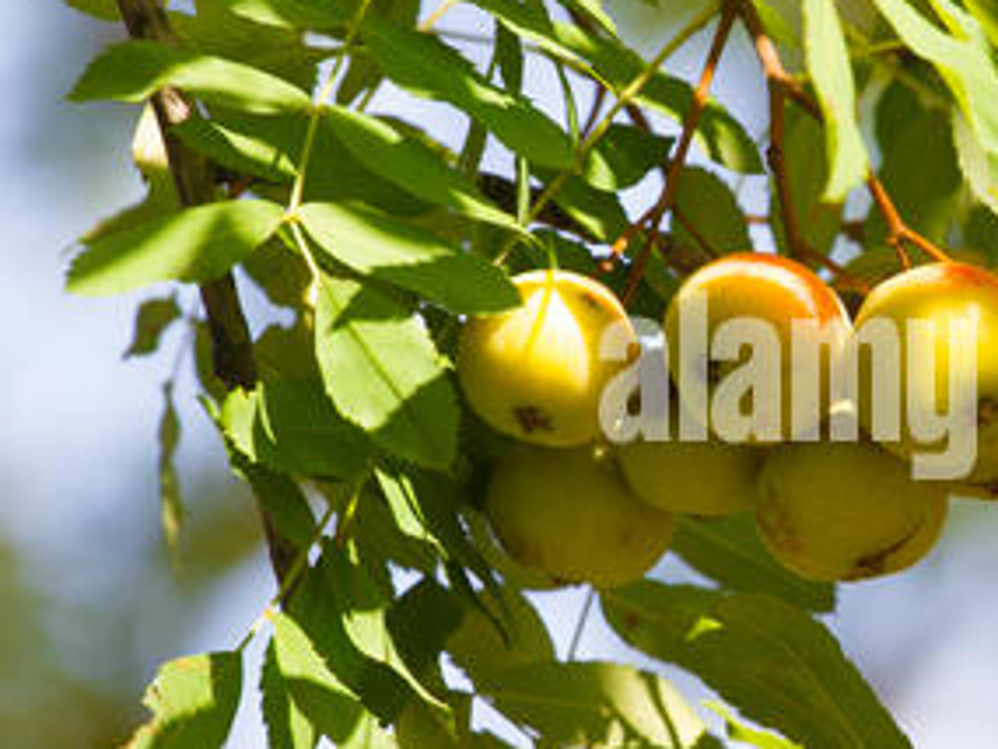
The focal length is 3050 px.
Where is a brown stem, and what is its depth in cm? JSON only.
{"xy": [674, 166], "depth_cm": 43.0}
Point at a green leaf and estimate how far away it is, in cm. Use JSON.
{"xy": [775, 677], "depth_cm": 45.0}
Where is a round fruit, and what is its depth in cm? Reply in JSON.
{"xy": [929, 355], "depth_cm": 39.7}
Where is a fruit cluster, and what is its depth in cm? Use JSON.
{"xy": [754, 463], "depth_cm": 42.7}
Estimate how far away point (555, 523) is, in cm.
42.7
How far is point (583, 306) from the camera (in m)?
0.412
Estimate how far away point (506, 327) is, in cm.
40.7
